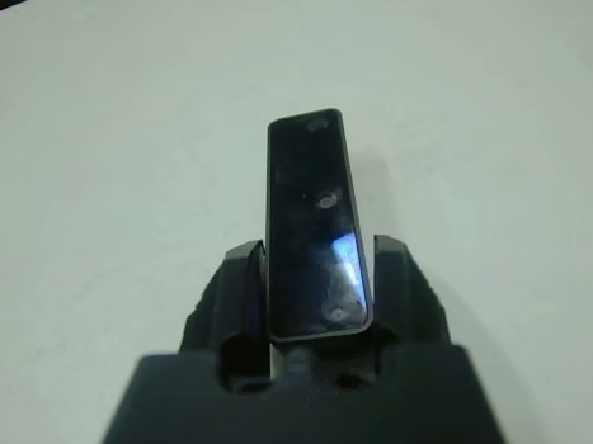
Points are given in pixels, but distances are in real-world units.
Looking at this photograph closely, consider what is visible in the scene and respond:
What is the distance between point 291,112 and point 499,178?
0.099 metres

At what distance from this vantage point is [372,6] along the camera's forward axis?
0.248 metres

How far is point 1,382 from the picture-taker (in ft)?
0.385

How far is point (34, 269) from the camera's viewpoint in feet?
0.487

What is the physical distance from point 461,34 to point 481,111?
6.8 centimetres

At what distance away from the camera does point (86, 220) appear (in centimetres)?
16.3

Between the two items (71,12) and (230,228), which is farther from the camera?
(71,12)

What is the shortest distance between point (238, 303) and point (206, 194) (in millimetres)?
85

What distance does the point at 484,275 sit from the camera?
0.112 meters

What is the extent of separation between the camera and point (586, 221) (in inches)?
4.66

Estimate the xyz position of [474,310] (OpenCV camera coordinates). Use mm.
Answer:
(52, 26, 105)

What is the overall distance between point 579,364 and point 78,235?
0.582 feet

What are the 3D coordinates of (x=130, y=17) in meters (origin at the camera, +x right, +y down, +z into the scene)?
(-0.126, -0.155, 0.310)

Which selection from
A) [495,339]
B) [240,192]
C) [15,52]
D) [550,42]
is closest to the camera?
[495,339]

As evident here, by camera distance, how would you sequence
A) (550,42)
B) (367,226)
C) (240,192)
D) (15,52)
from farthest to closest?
(15,52) > (550,42) > (240,192) > (367,226)

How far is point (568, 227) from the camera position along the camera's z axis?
118 mm

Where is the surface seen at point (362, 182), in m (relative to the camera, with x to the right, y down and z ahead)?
(0.026, -0.015, 0.148)

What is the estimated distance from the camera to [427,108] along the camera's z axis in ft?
0.564

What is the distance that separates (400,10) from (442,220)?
0.544 feet

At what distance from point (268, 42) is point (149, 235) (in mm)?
151

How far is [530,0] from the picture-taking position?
0.725 ft

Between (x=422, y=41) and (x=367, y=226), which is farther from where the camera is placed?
(x=422, y=41)

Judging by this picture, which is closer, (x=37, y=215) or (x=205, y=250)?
(x=205, y=250)
